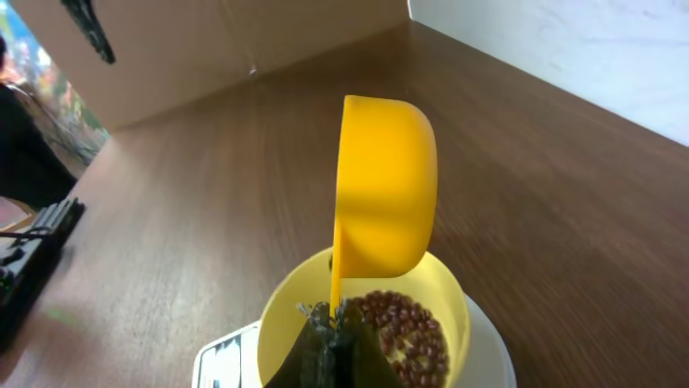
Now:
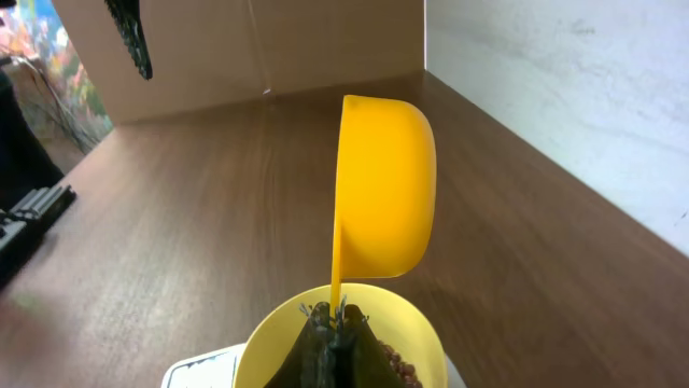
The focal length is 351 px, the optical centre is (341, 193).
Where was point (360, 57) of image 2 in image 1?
[341, 18]
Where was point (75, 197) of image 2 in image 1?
[84, 208]
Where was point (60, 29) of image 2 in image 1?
[40, 48]
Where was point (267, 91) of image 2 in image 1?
[253, 71]
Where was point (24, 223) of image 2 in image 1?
[40, 240]
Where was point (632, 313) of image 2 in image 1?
[658, 225]
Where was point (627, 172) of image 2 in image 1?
[637, 82]
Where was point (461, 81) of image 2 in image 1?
[449, 23]
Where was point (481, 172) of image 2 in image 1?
[483, 112]
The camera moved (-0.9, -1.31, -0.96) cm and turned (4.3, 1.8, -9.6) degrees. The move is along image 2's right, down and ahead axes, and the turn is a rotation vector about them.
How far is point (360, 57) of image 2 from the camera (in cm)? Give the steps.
Same point in image 1: (341, 18)
Lens distortion: small
Corrected for the turn = (341, 18) rotated by (-4.3, -1.8, 9.6) degrees = (356, 51)
Parallax in y = 51 - 57 = -6 px, too small to triangulate
Depth by eye ≈ 87.9 cm
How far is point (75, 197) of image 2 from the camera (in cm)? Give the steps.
Same point in image 1: (84, 208)
Lens distortion: small
Corrected for the turn = (84, 208) rotated by (-4.3, -1.8, 9.6) degrees = (65, 190)
Parallax in x = 65 - 75 = -10 px
Pixels from centre = 65 - 341 = -276 px
Depth = (focal length · move right - pixels from centre · move ahead) / parallax = (351 · (-0.9) - (-276) · (-0.96)) / (-10) = (-315.9 - 264.96) / (-10) = -580.86 / (-10) = 58.1 cm
